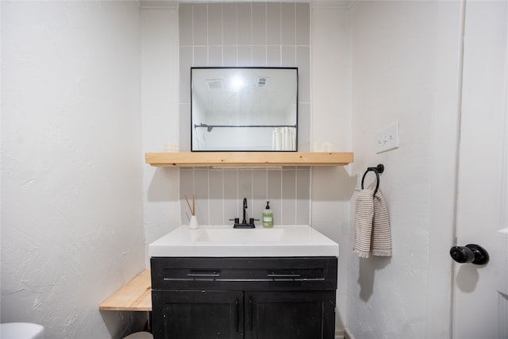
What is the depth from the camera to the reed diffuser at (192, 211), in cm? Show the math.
Edges: (192, 195), (197, 228)
True span parallel to the image plane: about 22.2 cm
Span in pixels = sqrt((197 - 192)^2 + (228 - 195)^2) = 33 px
Focal length: about 200 px
Depth = focal length * true span / span in pixels = 200 * 22.2 / 33 = 134.5 cm
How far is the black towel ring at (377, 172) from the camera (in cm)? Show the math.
Edges: (382, 164), (374, 194)
True span parallel to the image plane: about 15.5 cm
Span in pixels = sqrt((382 - 374)^2 + (194 - 164)^2) = 31 px
Depth = focal length * true span / span in pixels = 200 * 15.5 / 31 = 100.0 cm
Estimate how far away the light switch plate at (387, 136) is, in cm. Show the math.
Edges: (397, 122), (376, 153)
True span parallel to the image plane: about 18.1 cm
Span in pixels = sqrt((397 - 376)^2 + (153 - 122)^2) = 37 px
Depth = focal length * true span / span in pixels = 200 * 18.1 / 37 = 97.8 cm
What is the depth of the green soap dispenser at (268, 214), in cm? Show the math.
Edges: (267, 201), (268, 228)
True span parallel to the image plane: about 17.7 cm
Span in pixels = sqrt((268 - 267)^2 + (228 - 201)^2) = 27 px
Depth = focal length * true span / span in pixels = 200 * 17.7 / 27 = 131.1 cm
